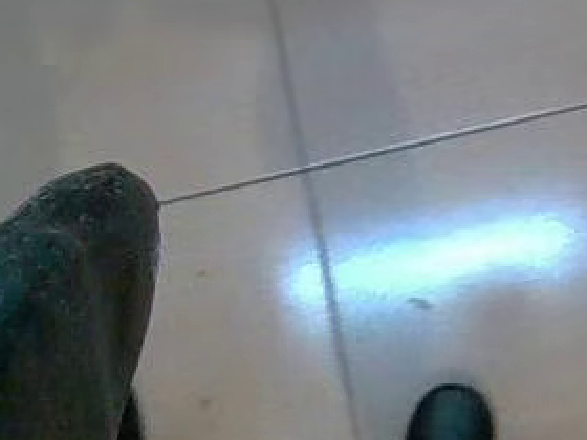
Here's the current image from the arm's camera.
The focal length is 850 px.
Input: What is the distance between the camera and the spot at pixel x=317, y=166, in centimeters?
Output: That's 70.1 centimeters.
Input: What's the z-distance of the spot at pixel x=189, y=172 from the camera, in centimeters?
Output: 72.7 centimeters.
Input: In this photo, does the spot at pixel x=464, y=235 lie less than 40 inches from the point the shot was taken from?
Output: Yes.
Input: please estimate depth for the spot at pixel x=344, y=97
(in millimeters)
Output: I'd estimate 698 millimeters.
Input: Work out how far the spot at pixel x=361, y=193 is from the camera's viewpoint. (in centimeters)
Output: Approximately 69.4 centimeters.
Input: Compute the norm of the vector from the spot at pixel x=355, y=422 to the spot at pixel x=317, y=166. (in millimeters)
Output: Estimated: 208 millimeters.
